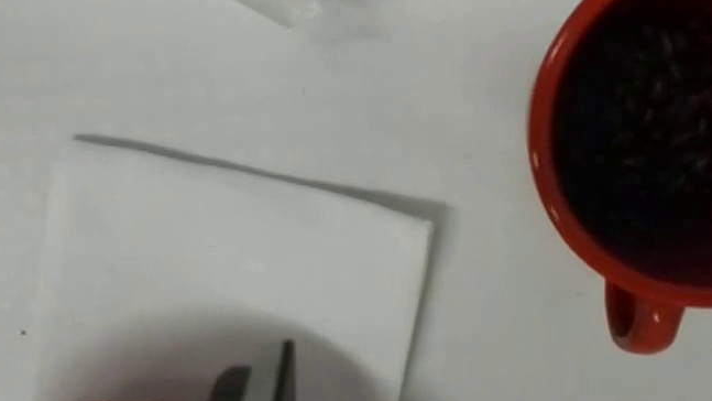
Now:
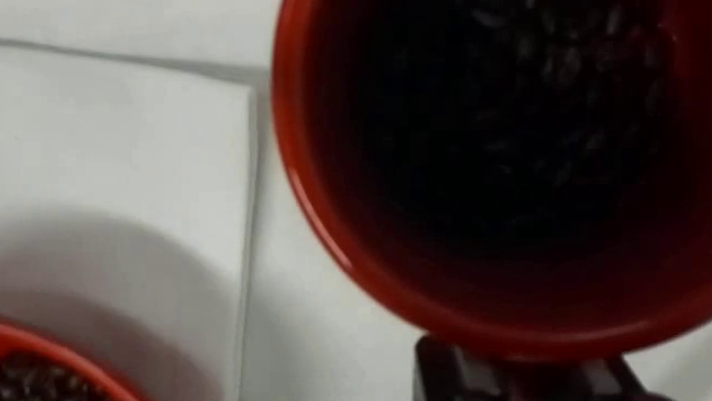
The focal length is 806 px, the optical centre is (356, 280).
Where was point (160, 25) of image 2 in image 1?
[347, 157]
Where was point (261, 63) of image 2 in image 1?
[434, 196]
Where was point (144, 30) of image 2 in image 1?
[332, 160]
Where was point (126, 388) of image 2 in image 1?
out of view
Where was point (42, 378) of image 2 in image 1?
out of view
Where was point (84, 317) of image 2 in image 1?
out of view
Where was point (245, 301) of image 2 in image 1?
out of view
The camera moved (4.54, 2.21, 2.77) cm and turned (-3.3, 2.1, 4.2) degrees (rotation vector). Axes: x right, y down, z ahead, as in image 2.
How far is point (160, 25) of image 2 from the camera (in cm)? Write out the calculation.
Same point in image 1: (347, 157)
Lens distortion: small
Corrected for the turn = (347, 157) rotated by (3.3, -2.1, -4.2) degrees = (306, 111)
Parallax in x = 306 - 160 = 146 px
Pixels from centre = 306 - 356 = -50 px
Depth = (focal length * move right - pixels from centre * move ahead) / parallax = (806 * 4.54 - (-50) * 2.77) / 146 = (3659.24 - (-138.5)) / 146 = 3797.74 / 146 = 26.0 cm
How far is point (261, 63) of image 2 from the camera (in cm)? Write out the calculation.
Same point in image 1: (434, 196)
Lens distortion: small
Corrected for the turn = (434, 196) rotated by (3.3, -2.1, -4.2) degrees = (397, 145)
Parallax in x = 397 - 261 = 136 px
Pixels from centre = 397 - 356 = 41 px
Depth = (focal length * move right - pixels from centre * move ahead) / parallax = (806 * 4.54 - 41 * 2.77) / 136 = (3659.24 - 113.57) / 136 = 3545.67 / 136 = 26.1 cm
